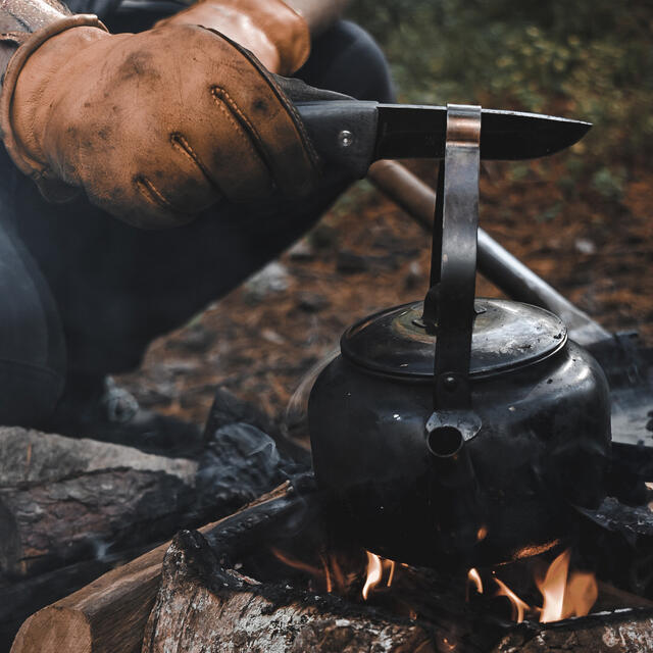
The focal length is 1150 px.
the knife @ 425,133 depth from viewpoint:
54.8 centimetres
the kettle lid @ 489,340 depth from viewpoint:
54.3 centimetres
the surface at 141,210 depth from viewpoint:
57.0 centimetres
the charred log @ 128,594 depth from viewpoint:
57.1 centimetres
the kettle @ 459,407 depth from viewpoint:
50.4 centimetres
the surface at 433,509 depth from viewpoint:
51.6 centimetres
